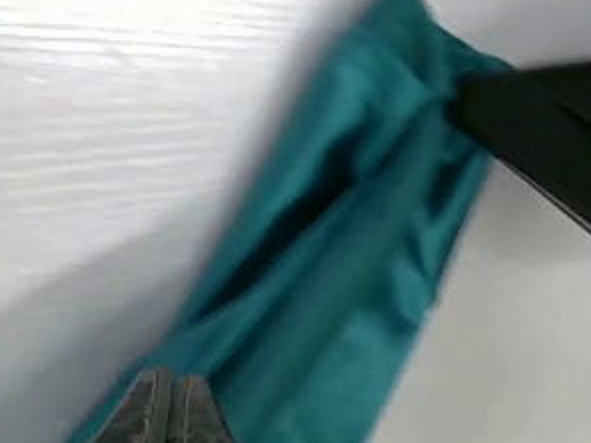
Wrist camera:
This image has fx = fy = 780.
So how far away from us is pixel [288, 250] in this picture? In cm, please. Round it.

25 centimeters, roughly.

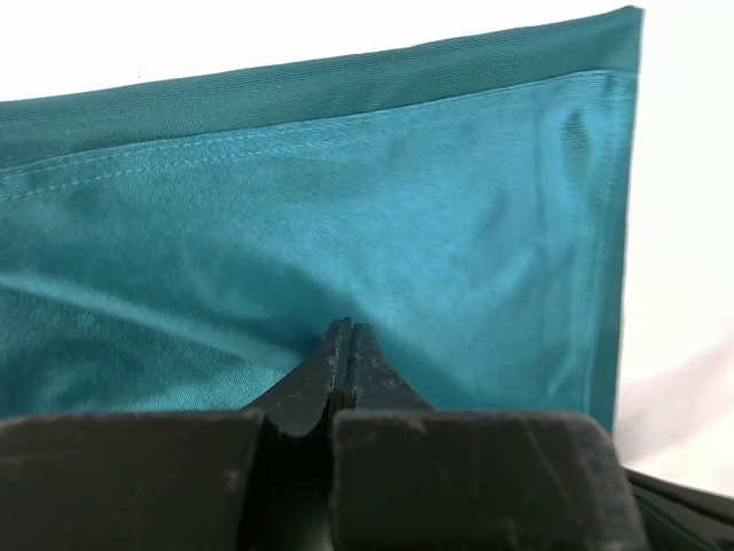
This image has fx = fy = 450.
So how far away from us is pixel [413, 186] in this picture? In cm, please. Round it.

16 centimeters, roughly.

